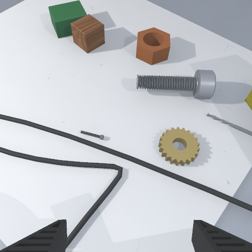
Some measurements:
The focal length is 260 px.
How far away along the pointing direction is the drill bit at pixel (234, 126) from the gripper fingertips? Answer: About 13.6 cm along the axis.
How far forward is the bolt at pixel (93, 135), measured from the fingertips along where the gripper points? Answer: Close to 13.0 cm.
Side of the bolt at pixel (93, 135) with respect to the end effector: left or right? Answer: I'm going with left.
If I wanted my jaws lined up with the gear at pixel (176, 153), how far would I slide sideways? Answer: Probably 4.9 cm right.
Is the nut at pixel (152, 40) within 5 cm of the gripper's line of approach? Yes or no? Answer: no
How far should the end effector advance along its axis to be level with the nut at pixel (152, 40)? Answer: 22.7 cm forward.
